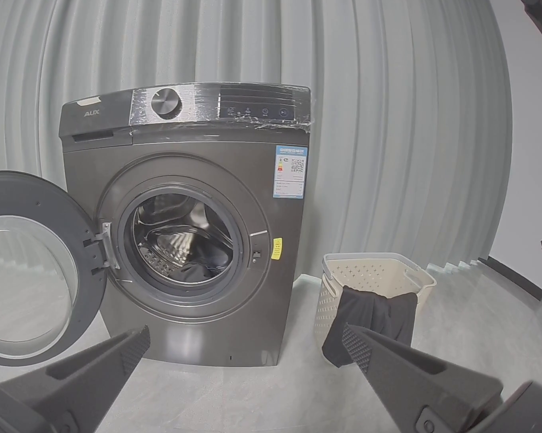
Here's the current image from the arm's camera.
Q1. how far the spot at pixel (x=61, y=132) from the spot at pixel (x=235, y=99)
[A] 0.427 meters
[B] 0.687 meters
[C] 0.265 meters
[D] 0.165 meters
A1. A

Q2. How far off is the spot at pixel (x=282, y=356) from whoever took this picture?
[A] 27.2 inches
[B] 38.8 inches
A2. A

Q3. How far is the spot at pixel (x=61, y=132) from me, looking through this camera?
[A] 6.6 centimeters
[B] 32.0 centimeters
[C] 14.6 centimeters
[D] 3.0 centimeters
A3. B

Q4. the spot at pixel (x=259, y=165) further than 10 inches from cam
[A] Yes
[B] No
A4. A

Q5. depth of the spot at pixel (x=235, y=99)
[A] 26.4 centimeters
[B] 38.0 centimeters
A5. B

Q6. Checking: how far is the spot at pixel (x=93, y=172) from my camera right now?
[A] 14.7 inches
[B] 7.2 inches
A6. A

